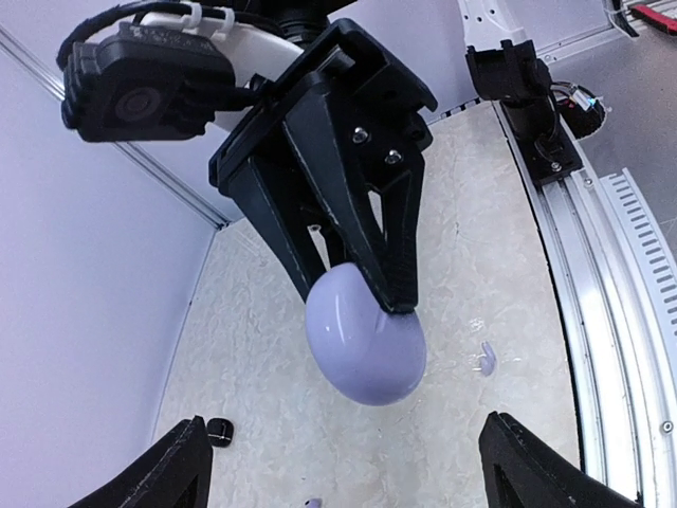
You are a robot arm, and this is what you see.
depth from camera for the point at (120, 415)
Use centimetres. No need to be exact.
I'd say 60cm.
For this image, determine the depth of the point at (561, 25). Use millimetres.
Close to 488mm.
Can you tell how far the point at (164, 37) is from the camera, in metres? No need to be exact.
Estimated at 0.09m.
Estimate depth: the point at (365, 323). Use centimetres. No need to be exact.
The depth is 11cm.
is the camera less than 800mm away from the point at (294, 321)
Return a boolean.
True
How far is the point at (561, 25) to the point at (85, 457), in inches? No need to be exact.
approx 46in
